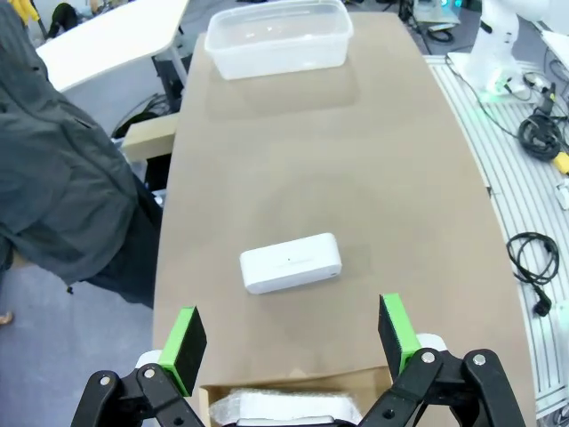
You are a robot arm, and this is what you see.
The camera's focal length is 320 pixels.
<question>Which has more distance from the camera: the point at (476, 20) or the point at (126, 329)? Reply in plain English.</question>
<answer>The point at (476, 20).</answer>
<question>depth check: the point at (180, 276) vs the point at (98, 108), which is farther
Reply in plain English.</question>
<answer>The point at (98, 108).</answer>
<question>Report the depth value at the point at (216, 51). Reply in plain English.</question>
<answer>Close to 0.61 meters.</answer>
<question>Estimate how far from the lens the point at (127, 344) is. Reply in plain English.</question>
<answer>The camera is 1.33 meters from the point at (127, 344).</answer>
